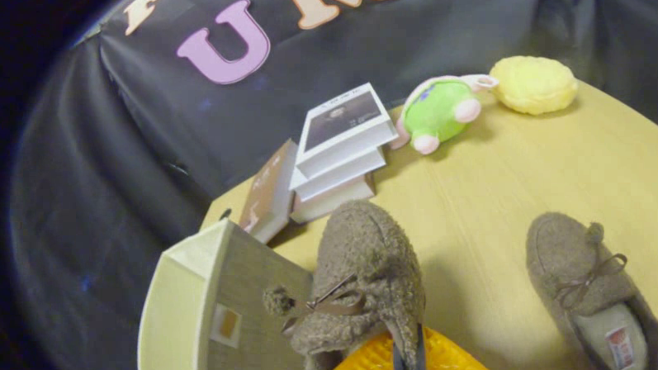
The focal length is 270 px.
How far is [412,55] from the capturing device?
0.682 m

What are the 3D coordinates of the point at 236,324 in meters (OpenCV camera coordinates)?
(-0.101, 0.144, 0.221)

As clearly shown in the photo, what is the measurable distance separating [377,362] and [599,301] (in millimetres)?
187

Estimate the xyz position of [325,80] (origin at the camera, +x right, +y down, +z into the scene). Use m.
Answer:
(-0.032, -0.369, 0.790)

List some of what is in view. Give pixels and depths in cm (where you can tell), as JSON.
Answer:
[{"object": "lifted shoe", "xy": [361, 282]}, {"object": "table", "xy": [538, 174], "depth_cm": 29.4}]

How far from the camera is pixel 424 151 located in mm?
418

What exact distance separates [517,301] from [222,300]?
11.70 inches

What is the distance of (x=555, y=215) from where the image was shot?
19.6 cm

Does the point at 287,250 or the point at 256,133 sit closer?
the point at 287,250

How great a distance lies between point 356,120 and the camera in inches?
17.55

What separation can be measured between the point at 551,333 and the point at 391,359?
0.204 metres

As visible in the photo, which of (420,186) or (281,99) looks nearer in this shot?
(420,186)

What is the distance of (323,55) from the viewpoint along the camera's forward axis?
0.735m

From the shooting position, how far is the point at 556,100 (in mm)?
328

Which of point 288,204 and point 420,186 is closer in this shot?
point 420,186

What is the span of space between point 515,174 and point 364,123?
0.247 m

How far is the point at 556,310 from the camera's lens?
142mm

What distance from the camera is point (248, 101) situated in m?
0.861
